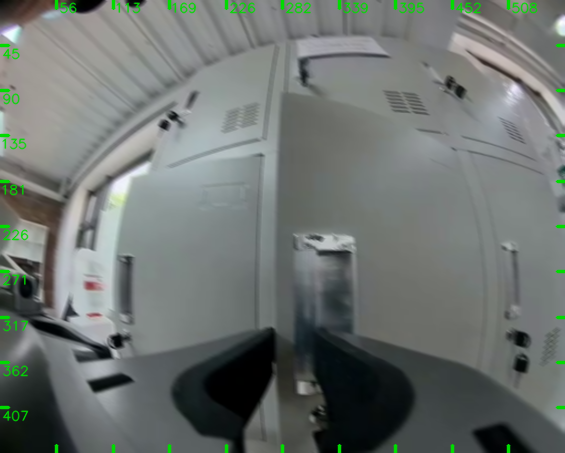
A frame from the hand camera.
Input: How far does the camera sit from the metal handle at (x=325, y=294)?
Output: 0.104 metres
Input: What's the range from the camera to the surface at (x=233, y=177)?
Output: 0.235 metres
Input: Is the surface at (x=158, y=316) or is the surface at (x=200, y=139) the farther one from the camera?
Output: The surface at (x=200, y=139)
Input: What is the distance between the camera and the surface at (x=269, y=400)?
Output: 0.140 metres
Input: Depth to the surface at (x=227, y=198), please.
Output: 0.226 metres
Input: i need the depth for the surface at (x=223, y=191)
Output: 0.230 metres
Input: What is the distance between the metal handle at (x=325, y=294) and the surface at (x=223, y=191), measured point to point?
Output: 0.193 metres
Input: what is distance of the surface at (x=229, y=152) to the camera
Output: 0.260 metres
